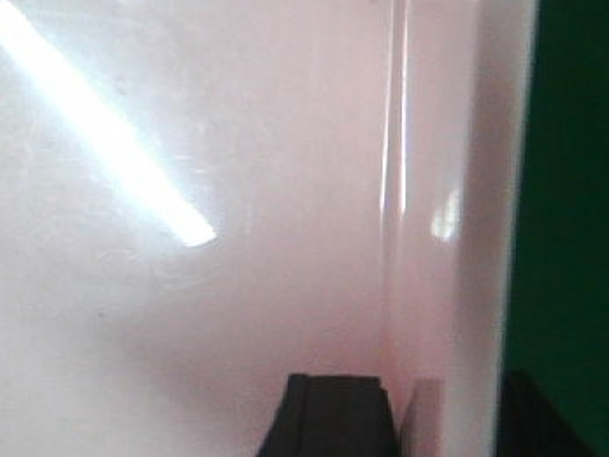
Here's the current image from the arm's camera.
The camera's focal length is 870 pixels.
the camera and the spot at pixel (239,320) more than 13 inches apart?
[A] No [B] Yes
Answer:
[A]
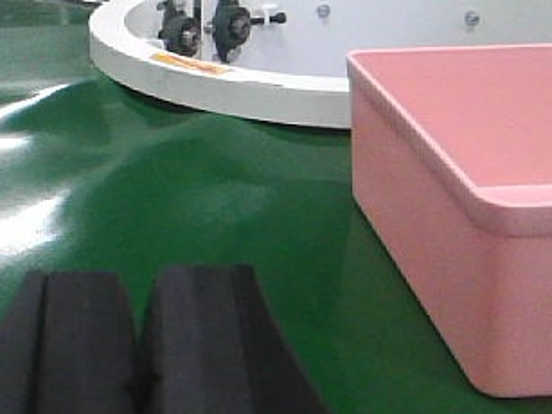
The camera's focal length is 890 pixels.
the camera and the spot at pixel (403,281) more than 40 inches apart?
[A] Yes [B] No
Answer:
[B]
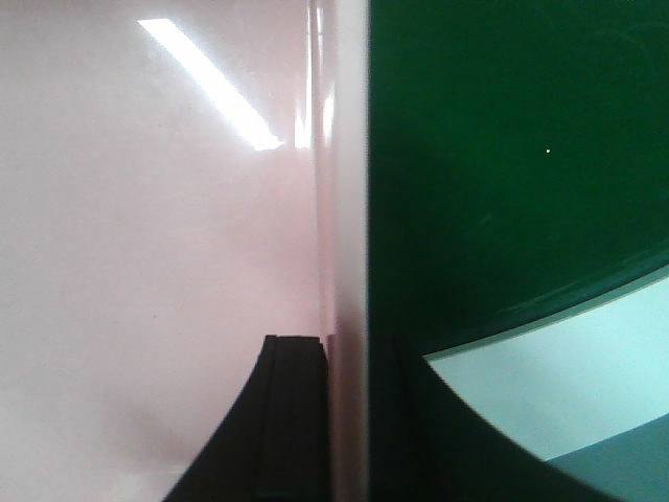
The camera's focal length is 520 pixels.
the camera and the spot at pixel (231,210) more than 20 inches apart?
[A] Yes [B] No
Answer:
[B]
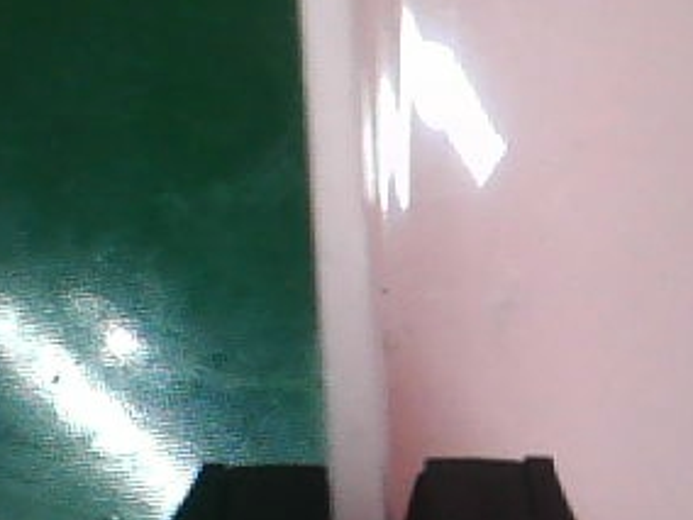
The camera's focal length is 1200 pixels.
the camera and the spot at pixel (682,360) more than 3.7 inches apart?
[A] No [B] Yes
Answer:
[B]
